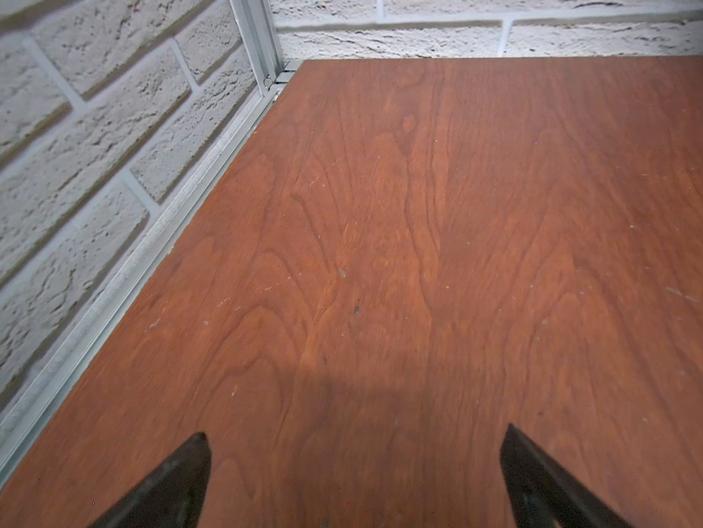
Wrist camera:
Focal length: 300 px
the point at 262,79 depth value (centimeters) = 40.5
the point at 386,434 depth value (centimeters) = 13.5
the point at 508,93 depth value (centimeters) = 27.8
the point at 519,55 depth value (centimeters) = 34.4
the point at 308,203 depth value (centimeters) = 23.2
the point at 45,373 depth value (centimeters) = 21.8
